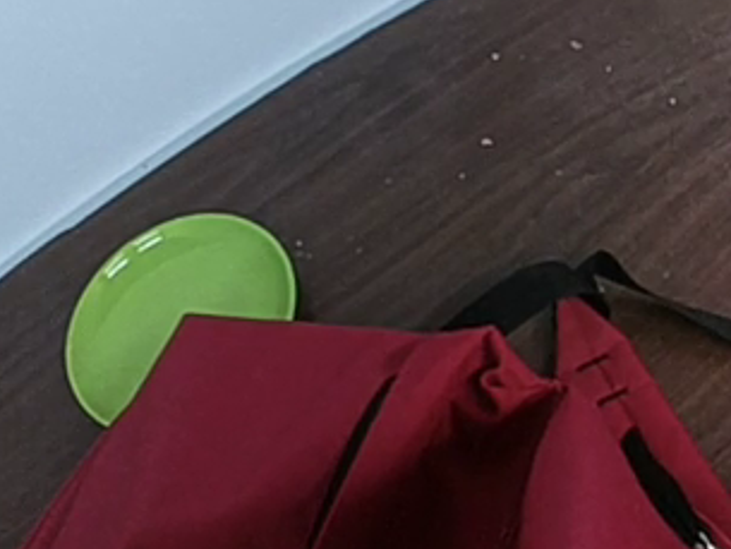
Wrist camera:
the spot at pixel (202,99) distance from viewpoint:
0.596m
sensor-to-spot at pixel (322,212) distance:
0.514m
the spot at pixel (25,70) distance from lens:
0.504m
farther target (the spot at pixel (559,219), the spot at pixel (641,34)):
The spot at pixel (641,34)
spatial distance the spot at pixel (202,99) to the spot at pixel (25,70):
0.141m
